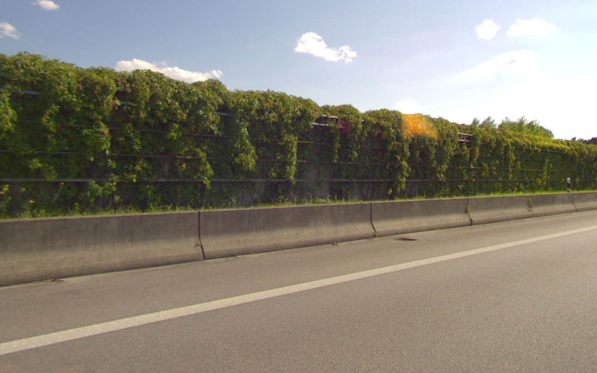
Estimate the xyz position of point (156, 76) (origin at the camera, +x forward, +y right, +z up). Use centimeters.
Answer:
(970, -304, 226)

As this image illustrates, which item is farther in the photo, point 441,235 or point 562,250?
point 441,235

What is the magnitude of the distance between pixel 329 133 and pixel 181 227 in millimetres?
6302

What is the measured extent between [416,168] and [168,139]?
30.3ft

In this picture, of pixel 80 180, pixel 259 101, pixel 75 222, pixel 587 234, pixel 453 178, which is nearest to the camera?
pixel 75 222

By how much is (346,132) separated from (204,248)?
21.6 feet

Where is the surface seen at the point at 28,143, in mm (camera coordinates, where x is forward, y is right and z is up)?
(8173, -4895, 751)

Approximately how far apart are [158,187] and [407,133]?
8591 mm

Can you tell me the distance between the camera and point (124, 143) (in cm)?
911

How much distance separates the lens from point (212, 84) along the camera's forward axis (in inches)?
415

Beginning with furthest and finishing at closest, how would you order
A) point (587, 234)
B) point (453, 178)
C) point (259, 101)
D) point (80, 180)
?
point (453, 178), point (587, 234), point (259, 101), point (80, 180)

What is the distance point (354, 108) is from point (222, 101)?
475 cm

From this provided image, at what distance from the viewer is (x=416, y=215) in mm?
13086

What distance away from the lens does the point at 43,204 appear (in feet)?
27.5

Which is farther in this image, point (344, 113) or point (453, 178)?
point (453, 178)

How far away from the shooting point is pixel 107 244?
24.0 ft

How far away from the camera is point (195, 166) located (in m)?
10.5

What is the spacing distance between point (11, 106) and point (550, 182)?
81.6ft

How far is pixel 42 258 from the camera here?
6647 mm

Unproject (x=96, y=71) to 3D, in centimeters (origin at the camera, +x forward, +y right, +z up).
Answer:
(884, -396, 218)

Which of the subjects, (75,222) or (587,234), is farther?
(587,234)

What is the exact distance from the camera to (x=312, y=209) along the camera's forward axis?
1040cm

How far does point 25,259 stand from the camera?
6.49 meters
